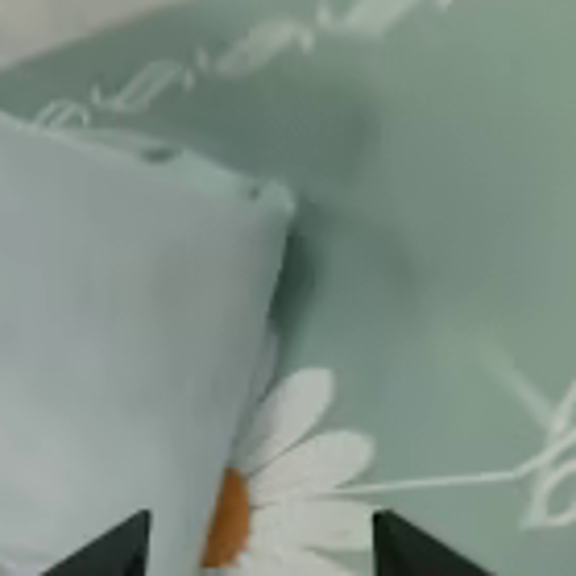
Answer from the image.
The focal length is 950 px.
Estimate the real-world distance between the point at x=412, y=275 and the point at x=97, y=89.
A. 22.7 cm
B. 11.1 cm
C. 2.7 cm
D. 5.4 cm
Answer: B.
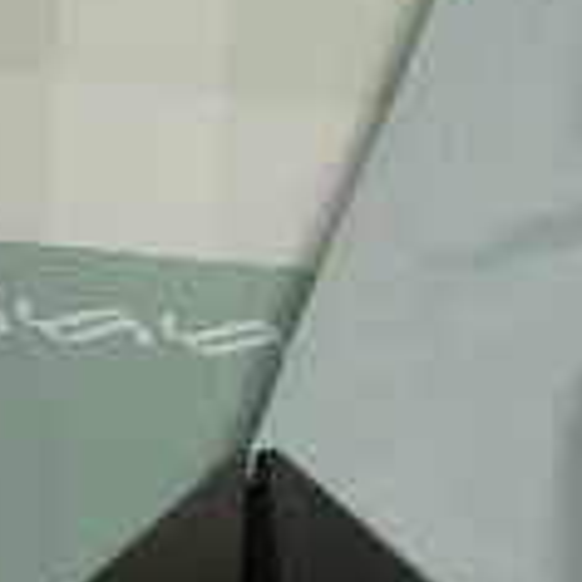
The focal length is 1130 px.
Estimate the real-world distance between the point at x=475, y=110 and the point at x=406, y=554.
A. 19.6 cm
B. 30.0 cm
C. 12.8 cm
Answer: C.
